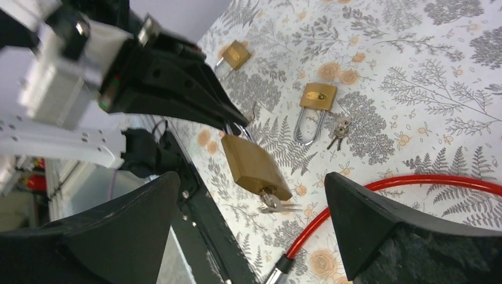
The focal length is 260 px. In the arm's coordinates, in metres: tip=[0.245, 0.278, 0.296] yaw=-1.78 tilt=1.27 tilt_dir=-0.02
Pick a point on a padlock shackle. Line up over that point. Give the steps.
Padlock shackle: pixel (300, 143)
Spot straight below the gripper: (355, 212)
Error right in the image ≈ -0.078 m
Error up in the image ≈ 0.125 m
Image right, in the arm's axes = (cos(yaw), sin(yaw)) = (cos(-1.78), sin(-1.78)) = (-0.208, -0.978)
Image up, in the arm's axes = (-sin(yaw), cos(yaw)) = (0.978, -0.208)
Move = error right × image right + error up × image up = -0.078 × (-0.208, -0.978) + 0.125 × (0.978, -0.208) = (0.138, 0.050) m
Goal = tip + move = (0.245, 0.278) + (0.138, 0.050) = (0.383, 0.328) m
Length of the move = √(0.138² + 0.050²) = 0.147 m
Lined up to begin with (within 0.02 m)? 0.147 ≥ 0.02, so no
